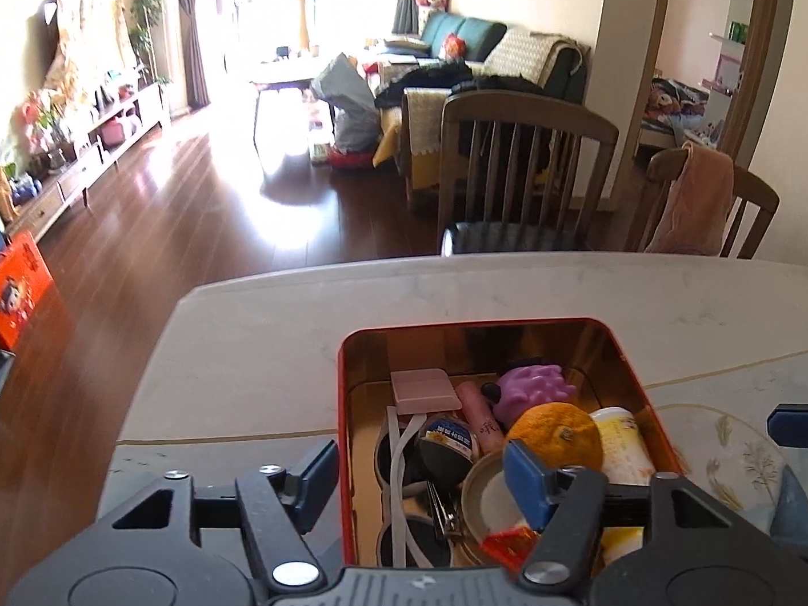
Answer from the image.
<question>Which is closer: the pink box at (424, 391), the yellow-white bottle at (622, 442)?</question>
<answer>yellow-white bottle</answer>
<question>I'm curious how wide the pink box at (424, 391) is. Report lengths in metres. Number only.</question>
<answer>0.040</answer>
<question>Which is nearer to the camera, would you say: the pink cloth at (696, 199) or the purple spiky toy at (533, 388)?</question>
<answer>purple spiky toy</answer>
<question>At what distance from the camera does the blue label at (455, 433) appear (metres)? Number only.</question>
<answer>0.253</answer>
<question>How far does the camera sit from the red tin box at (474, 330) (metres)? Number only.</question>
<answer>0.276</answer>
